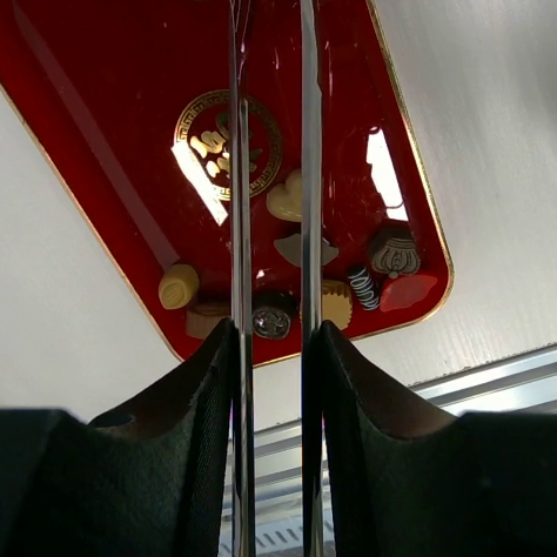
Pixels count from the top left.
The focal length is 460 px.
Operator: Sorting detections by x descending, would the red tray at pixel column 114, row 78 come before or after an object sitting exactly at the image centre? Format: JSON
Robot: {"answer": "after"}
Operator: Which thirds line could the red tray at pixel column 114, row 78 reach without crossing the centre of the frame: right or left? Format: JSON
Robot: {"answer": "left"}
